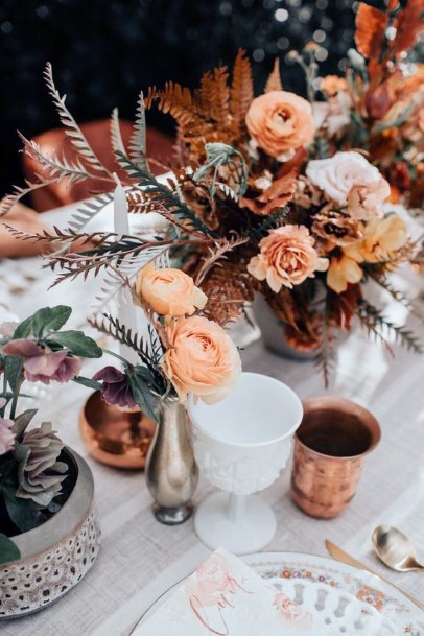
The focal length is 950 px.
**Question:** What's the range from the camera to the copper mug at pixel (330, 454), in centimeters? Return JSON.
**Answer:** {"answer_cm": 82.2}

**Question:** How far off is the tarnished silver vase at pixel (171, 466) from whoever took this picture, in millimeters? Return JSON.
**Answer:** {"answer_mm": 774}

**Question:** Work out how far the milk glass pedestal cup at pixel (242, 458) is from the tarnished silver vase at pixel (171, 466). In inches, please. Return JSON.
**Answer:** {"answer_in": 2.9}

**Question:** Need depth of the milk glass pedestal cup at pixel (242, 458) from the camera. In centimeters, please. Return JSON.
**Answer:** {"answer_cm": 73.0}

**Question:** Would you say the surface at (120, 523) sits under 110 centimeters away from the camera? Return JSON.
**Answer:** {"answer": true}

